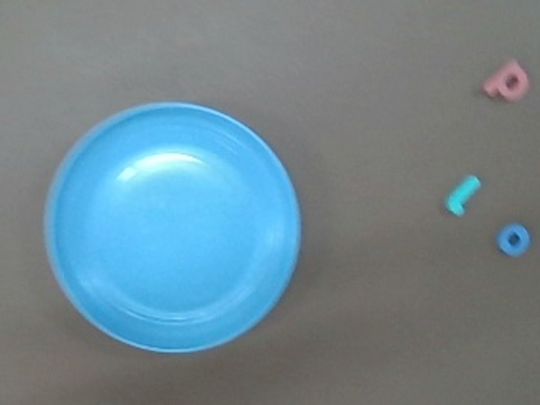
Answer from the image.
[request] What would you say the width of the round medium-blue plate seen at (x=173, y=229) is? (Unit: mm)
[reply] 199 mm
